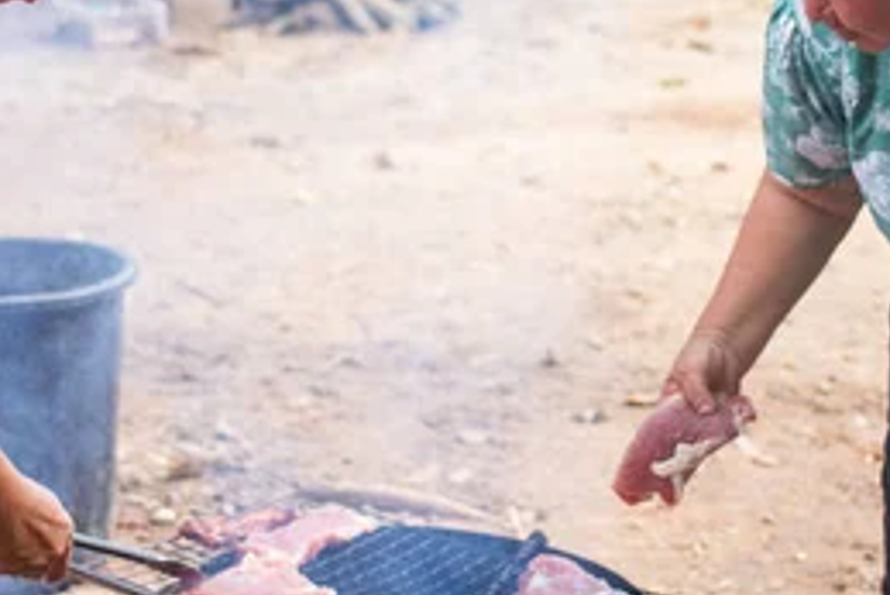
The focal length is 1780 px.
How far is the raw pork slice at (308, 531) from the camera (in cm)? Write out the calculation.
Edge pixels: (239, 548), (378, 520)
Physical size ≈ 28.7 cm
Size in the image = √((378 − 239)² + (548 − 520)²) = 142 px
Distance = focal length × physical size ÷ size in the image = 1780 × 28.7 ÷ 142 = 359.8 cm
